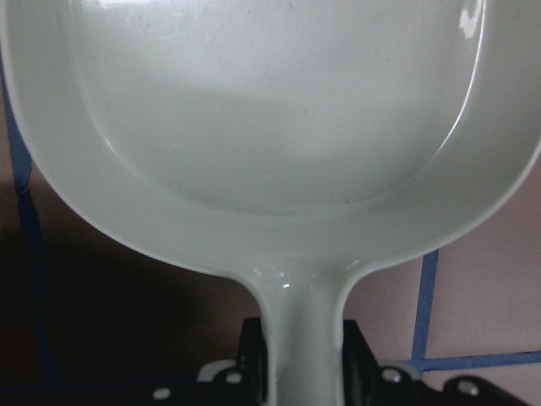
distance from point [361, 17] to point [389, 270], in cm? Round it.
approximately 15 cm
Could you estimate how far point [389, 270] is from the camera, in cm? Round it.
approximately 25 cm
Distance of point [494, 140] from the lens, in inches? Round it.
approximately 7 in
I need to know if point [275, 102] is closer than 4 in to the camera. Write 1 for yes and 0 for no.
0
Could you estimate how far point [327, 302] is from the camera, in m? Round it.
approximately 0.14 m
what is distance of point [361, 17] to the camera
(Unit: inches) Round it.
approximately 7 in
